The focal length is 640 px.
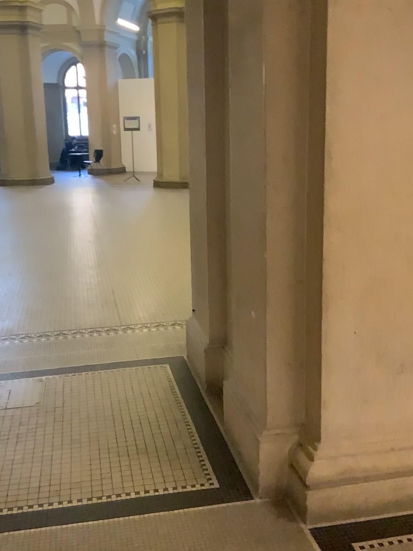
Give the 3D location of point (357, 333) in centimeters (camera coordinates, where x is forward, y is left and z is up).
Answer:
(251, -58, -22)

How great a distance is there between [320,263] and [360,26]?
0.86m

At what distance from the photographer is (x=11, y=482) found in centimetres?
284

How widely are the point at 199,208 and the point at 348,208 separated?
1.42 m

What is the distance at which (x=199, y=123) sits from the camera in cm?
353

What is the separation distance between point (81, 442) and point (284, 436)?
1057 millimetres

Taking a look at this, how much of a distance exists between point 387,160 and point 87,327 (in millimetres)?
3037

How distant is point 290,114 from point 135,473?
1.69 meters

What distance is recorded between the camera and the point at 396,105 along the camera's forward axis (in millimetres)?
2336

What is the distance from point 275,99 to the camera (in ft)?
8.20

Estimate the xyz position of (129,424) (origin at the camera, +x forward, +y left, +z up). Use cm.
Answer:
(339, 40, -77)

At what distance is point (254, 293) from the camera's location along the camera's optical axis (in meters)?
2.82

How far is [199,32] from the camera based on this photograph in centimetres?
341

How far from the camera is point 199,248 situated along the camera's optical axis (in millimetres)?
3753

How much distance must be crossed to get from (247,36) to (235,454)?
6.14 ft

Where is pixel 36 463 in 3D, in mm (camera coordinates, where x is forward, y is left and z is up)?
(2986, 780, -859)

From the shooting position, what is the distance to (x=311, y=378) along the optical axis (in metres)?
2.69

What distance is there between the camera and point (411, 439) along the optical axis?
8.70 ft
